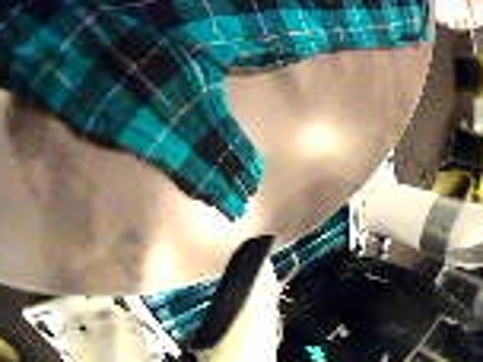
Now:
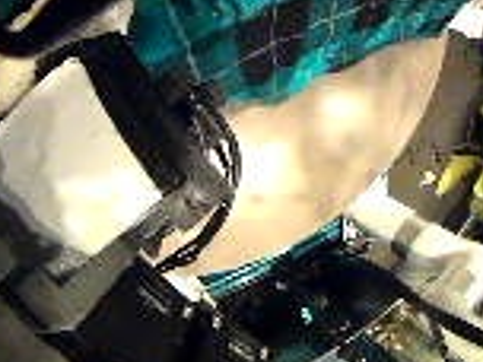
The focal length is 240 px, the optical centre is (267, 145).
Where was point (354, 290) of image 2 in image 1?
[376, 312]
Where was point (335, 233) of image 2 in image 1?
[340, 240]
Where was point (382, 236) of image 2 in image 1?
[405, 231]
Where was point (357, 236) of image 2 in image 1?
[368, 242]
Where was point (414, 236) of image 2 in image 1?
[450, 222]
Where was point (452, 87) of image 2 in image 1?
[430, 102]
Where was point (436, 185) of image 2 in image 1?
hidden
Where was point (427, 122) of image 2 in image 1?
[409, 138]
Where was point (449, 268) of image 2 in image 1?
out of view
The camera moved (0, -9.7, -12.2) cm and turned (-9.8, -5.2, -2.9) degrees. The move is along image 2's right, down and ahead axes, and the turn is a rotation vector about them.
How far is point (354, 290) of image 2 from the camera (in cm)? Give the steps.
Match in image 1: (376, 312)
Lens distortion: too large to triangulate
Estimated depth ≈ 44.9 cm
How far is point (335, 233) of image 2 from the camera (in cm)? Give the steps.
Match in image 1: (340, 240)
Lens distortion: too large to triangulate
Estimated depth ≈ 53.1 cm
